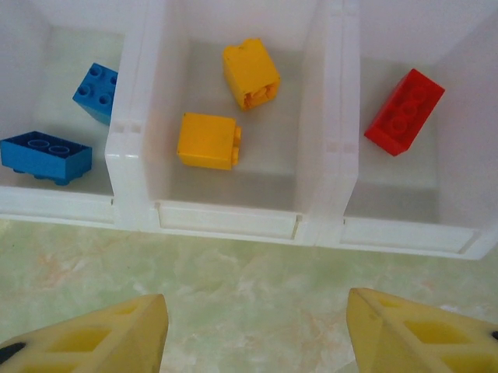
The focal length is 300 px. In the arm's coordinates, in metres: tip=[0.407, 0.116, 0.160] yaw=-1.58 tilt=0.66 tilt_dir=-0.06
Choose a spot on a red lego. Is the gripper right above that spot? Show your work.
Red lego: at (403, 112)
Going straight down, the gripper lands at: (250, 275)
Error right in the image ≈ 0.125 m
Error up in the image ≈ 0.124 m
Image right, in the arm's axes = (cos(yaw), sin(yaw)) = (cos(-1.58), sin(-1.58)) = (-0.009, -1.000)
Image up, in the arm's axes = (-sin(yaw), cos(yaw)) = (1.000, -0.009)
Move = error right * image right + error up * image up = 0.125 * (-0.009, -1.000) + 0.124 * (1.000, -0.009) = (0.123, -0.126) m
Goal = tip + move = (0.407, 0.116) + (0.123, -0.126) = (0.530, -0.010) m
Length of the move = sqrt(0.123^2 + (-0.126)^2) = 0.176 m
Lined up (within 0.02 m)? 0.176 >= 0.02, so no
